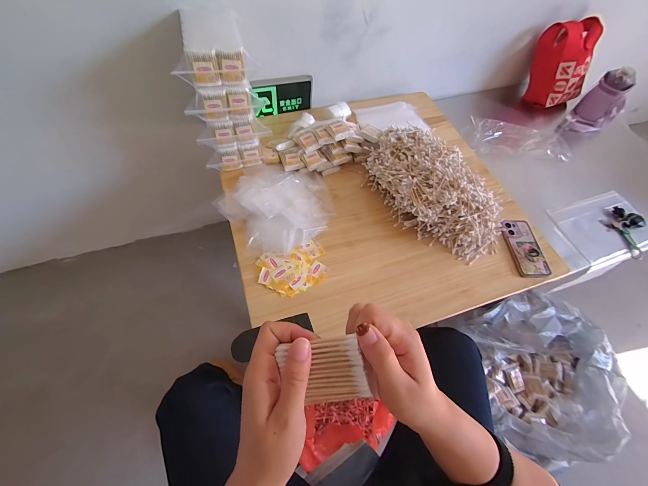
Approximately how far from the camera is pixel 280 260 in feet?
2.225

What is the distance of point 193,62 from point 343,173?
1.435ft

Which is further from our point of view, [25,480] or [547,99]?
[547,99]

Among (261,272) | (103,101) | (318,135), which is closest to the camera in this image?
(261,272)

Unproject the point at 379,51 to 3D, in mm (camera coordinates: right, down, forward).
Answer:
(177, -615, 931)

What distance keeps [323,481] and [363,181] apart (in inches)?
26.81

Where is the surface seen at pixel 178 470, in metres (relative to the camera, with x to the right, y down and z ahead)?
(-0.247, 0.386, 0.492)

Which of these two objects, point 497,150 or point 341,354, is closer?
point 341,354

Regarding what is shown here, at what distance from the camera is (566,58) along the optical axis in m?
1.053

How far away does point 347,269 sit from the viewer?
68.2 centimetres

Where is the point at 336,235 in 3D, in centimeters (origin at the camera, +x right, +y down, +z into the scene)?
(3.2, -1.9, 72.7)

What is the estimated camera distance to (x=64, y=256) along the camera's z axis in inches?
45.02

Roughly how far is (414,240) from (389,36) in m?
0.672

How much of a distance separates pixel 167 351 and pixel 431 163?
101.0cm

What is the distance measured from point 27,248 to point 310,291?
117.0 cm

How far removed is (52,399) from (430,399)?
1256 mm

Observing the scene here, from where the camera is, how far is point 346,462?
54.7 cm

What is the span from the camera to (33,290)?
101.6 cm

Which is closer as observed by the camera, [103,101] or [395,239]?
[395,239]

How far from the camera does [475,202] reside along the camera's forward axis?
662mm

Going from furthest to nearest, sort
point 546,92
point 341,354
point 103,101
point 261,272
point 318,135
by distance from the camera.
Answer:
point 546,92 → point 103,101 → point 318,135 → point 261,272 → point 341,354

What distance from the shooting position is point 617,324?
1290 millimetres

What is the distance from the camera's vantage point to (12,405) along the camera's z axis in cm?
88.0
